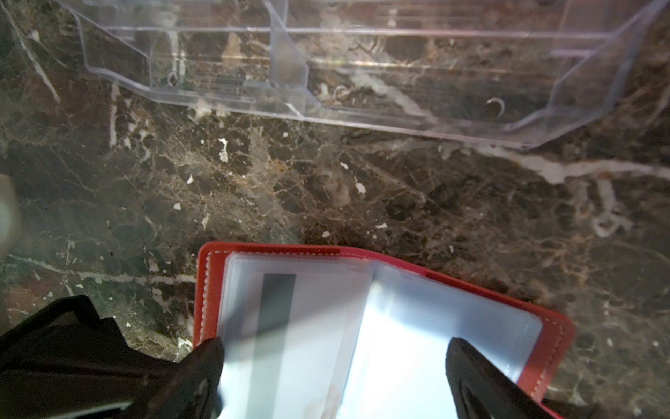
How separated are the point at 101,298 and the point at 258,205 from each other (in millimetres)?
174

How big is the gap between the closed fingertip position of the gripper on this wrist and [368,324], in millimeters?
24

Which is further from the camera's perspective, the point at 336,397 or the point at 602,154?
the point at 336,397

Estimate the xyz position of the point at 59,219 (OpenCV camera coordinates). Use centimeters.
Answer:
(-22.2, 0.3, 19.0)

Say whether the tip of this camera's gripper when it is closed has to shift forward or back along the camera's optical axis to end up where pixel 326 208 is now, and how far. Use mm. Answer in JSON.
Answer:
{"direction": "forward", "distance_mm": 25}

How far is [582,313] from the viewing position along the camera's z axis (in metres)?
0.096

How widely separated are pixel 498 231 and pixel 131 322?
0.257 m

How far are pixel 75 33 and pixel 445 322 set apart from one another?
266 millimetres

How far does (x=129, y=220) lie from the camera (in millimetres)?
166

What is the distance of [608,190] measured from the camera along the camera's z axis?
3.40 inches

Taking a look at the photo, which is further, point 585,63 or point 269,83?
point 269,83

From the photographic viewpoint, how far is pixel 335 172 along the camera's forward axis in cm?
11.6

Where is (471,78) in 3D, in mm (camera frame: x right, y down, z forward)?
(55, -50, 92)

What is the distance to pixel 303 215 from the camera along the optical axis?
0.125m

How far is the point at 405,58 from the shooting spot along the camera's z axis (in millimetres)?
98

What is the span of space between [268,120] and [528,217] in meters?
0.125

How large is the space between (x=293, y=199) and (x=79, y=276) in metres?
0.212

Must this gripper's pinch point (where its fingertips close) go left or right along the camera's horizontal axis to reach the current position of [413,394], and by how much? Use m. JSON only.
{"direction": "right", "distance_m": 0.038}

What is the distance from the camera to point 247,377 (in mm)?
101

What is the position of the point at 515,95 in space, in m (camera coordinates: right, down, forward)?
(0.070, -0.043, 0.089)

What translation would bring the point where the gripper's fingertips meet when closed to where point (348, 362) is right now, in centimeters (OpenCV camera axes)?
(0.7, 1.6, 1.9)

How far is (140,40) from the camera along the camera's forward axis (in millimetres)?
136

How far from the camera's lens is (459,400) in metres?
0.085

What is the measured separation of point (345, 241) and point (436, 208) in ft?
0.149

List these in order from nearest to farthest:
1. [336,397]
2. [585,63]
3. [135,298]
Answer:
[585,63], [336,397], [135,298]

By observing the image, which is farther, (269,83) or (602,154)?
(269,83)

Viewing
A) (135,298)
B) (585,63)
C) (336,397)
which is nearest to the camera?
(585,63)
